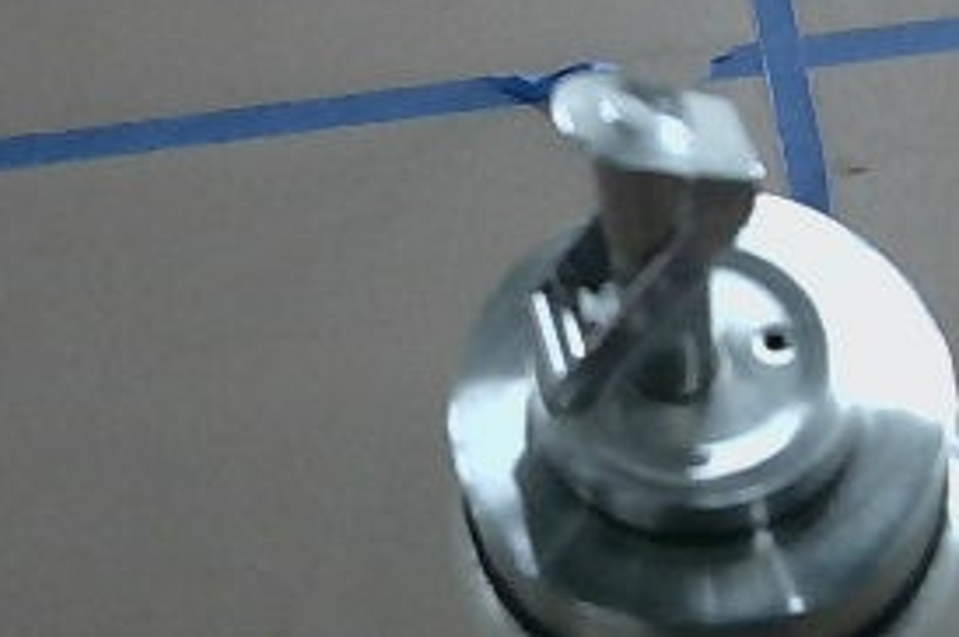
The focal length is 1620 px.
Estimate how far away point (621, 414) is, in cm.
15.3
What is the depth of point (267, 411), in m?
0.355
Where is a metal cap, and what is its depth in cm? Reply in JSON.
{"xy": [705, 404], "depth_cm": 15.4}
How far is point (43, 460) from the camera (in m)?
0.352
